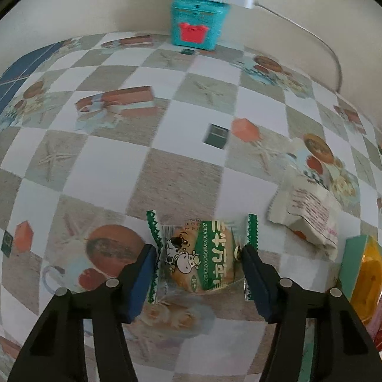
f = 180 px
(1) In this picture, how far from the camera is the white snack packet at <306, 211>?
Solution: 5.1 in
(2) From where this photo was taken, how far away is the surface at <264, 223>?
Solution: 5.6 in
(3) Of the surface at <242, 232> and the surface at <297, 127>, is the latter farther from the camera? True or false?
Solution: True
(4) Please report the distance between the lens and the surface at <259, 243>.
Solution: 5.3 in
(5) Looking at this photo, what's the depth of the surface at <138, 331>?
Solution: 4.0 in
